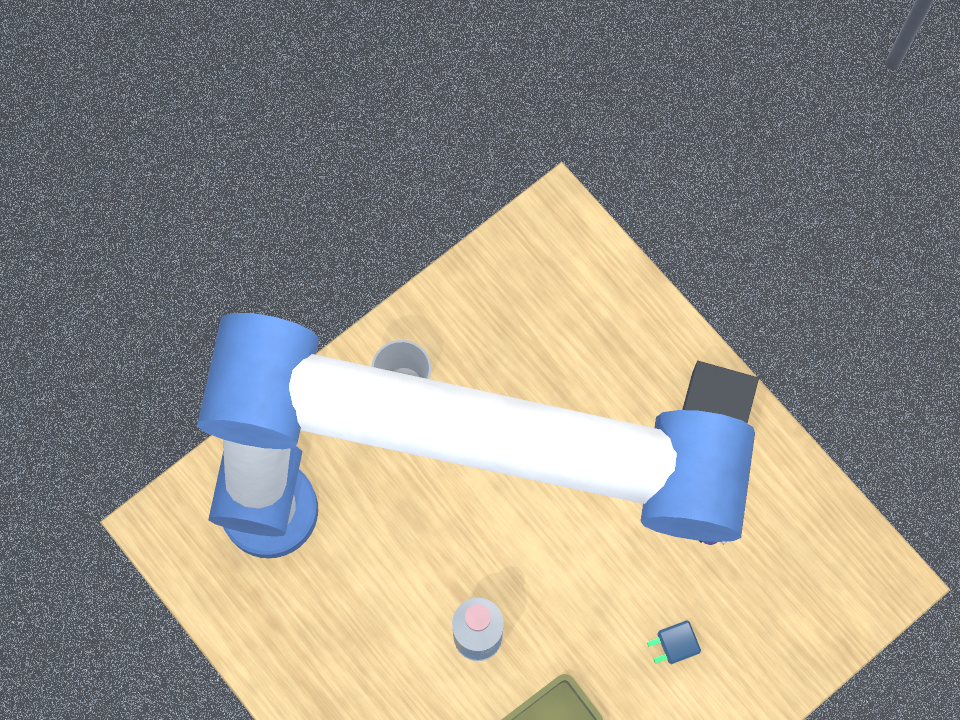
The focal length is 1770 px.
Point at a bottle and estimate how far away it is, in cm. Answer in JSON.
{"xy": [477, 629], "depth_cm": 204.7}
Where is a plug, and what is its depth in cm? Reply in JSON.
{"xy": [676, 643], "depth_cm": 220.1}
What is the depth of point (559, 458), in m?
1.612
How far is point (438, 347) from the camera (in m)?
2.326
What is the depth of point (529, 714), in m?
2.190
